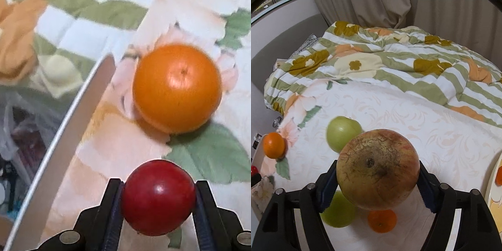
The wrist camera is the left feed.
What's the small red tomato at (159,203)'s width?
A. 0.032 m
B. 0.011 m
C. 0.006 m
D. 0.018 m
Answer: A. 0.032 m
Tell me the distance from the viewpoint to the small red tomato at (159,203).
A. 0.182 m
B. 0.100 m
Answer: B. 0.100 m
